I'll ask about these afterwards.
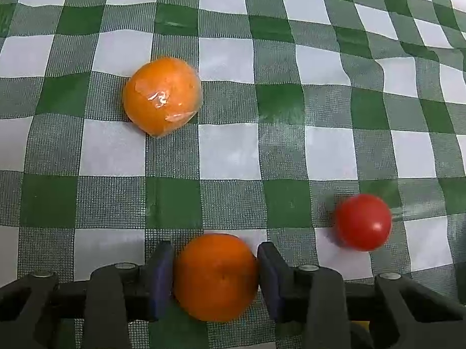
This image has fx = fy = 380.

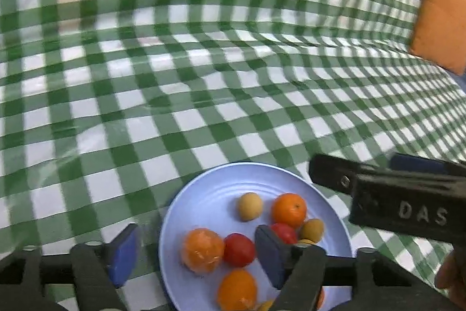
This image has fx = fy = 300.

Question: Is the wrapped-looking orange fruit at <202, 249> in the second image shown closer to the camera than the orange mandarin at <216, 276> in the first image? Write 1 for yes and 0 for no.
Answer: 0

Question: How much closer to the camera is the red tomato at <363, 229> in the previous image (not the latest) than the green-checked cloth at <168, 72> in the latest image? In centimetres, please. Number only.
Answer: 22.5

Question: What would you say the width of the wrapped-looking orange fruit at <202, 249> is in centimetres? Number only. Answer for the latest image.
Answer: 3.6

